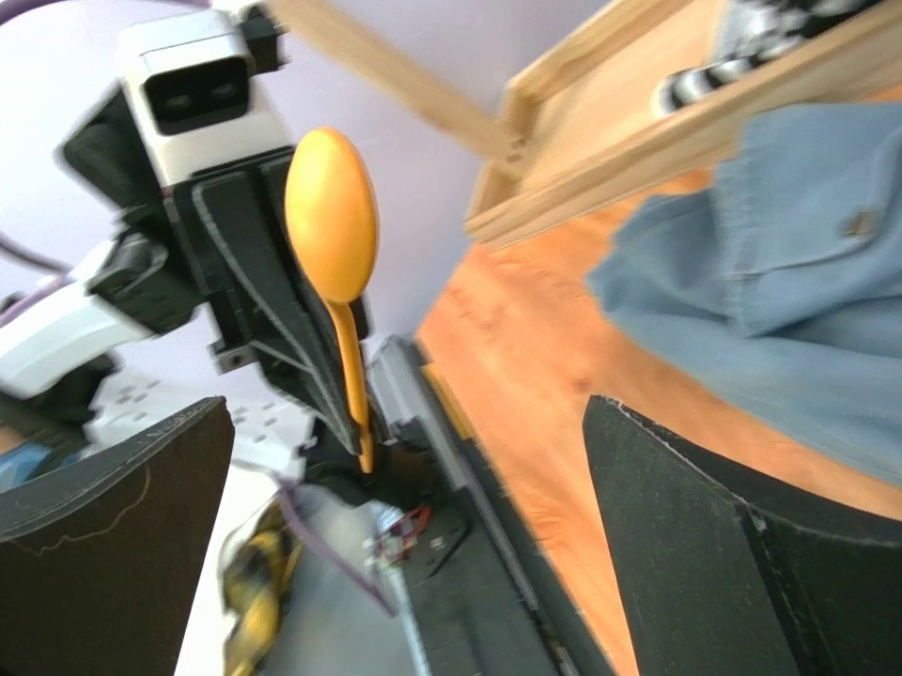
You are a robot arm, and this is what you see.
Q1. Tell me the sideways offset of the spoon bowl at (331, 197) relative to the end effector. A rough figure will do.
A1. left 18 mm

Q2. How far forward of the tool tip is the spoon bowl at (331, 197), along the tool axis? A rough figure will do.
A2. ~34 mm

